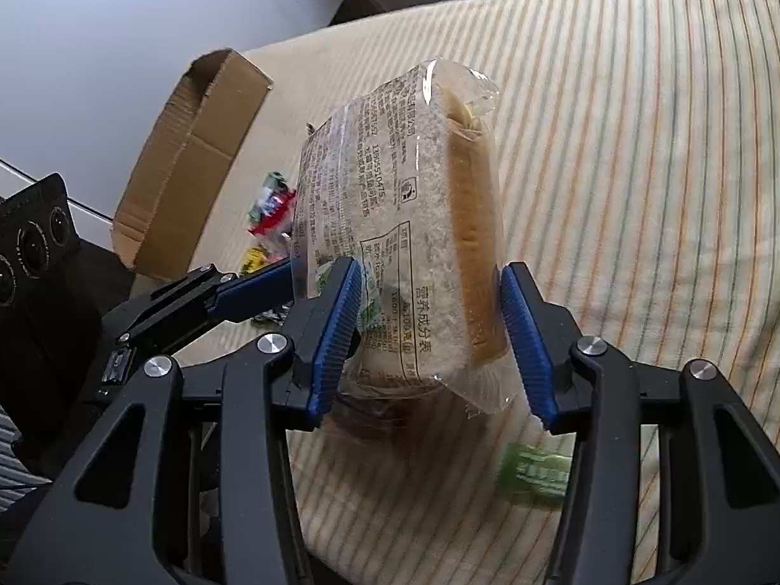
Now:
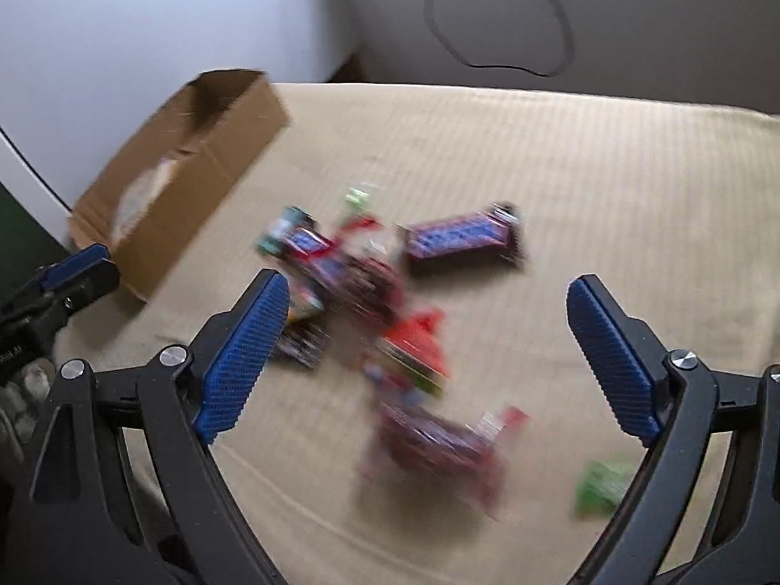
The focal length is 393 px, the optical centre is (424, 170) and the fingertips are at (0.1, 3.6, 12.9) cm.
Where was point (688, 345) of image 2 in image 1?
[656, 312]
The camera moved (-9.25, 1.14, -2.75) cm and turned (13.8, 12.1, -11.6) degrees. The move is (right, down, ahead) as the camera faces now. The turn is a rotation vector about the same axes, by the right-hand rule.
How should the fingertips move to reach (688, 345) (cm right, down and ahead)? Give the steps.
Same point in image 1: (656, 312)
Lens distortion: too large to triangulate
Estimated depth ≈ 15.9 cm
Right of the camera ≈ 14.1 cm
Down from the camera ≈ 9.4 cm
From the fingertips = (right, down, depth) − fingertips = (14.1, 9.4, 15.9) − (0.1, 3.6, 12.9) = (14.0, 5.8, 3.0) cm
Would the fingertips close on that exact spot? no
